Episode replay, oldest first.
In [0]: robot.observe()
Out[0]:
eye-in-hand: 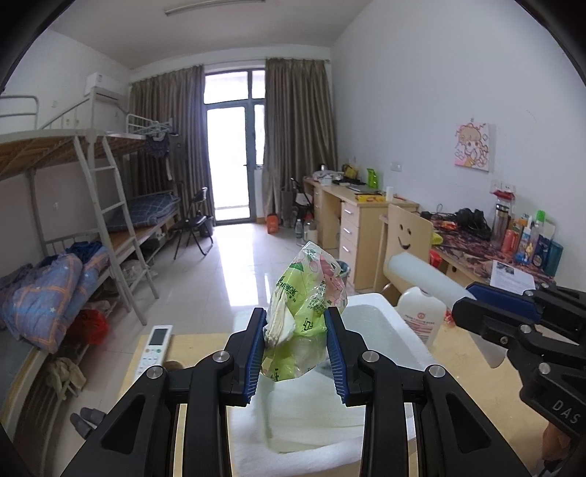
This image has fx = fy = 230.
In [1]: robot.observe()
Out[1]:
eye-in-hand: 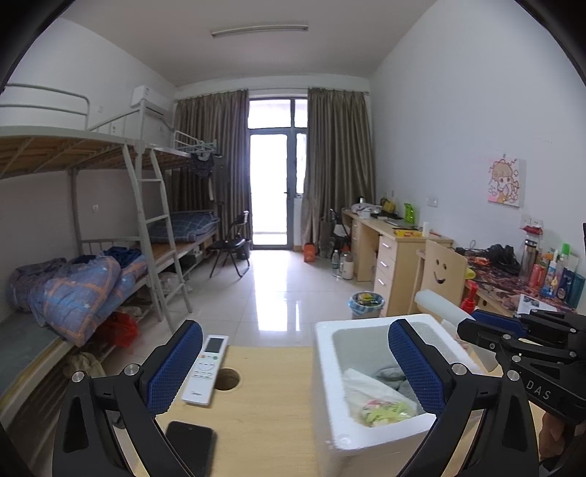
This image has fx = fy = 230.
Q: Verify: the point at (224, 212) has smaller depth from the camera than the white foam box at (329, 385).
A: Nope
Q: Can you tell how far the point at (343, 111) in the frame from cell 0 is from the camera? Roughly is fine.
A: 2.7 metres.
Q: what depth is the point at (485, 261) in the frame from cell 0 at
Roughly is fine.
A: Maybe 0.7 metres.
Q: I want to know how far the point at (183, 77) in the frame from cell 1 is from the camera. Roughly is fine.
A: Close to 2.5 metres.
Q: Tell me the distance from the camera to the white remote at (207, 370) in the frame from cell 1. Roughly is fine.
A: That's 0.3 metres.
